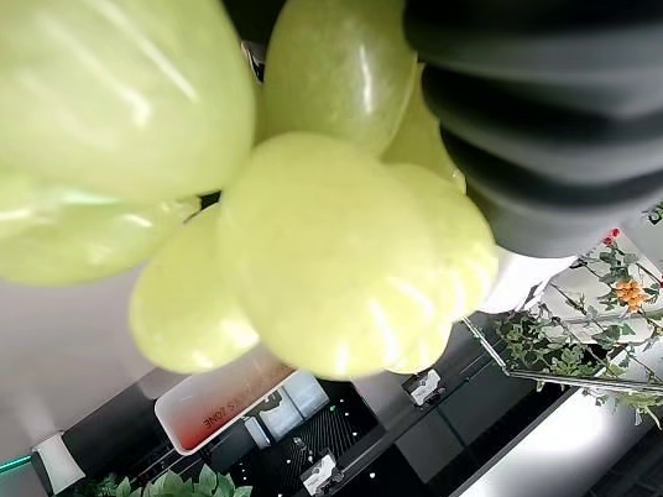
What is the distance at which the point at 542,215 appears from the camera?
0.12 meters

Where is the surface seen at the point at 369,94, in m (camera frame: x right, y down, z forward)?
(0.007, -0.029, 0.075)

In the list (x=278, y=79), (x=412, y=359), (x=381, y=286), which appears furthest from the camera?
(x=412, y=359)

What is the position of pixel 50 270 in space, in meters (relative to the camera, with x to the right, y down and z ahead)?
(-0.046, 0.004, 0.064)

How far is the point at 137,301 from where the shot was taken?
7.6cm

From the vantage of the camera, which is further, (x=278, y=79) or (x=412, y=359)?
(x=412, y=359)

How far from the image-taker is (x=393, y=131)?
8.7cm

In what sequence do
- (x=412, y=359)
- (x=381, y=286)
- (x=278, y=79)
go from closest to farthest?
(x=381, y=286) < (x=278, y=79) < (x=412, y=359)

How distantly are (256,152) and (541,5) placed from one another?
65 mm

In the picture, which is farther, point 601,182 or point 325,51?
point 601,182

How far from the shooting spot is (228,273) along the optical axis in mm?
63

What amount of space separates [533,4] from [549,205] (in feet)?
0.18

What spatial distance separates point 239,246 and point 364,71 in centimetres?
3.9

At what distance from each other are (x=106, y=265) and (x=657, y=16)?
11.0 centimetres

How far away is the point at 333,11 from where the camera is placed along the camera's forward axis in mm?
68

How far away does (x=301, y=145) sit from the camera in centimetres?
6.3

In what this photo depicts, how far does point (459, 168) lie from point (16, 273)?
112 mm

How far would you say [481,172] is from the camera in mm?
116

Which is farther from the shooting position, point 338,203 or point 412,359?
point 412,359

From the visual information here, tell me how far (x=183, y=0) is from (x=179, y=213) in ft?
0.11

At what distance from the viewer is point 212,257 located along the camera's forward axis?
6.7 centimetres

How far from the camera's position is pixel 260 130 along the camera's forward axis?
0.254 feet

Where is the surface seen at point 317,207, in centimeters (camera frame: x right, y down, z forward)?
(-0.2, -0.6, 5.6)
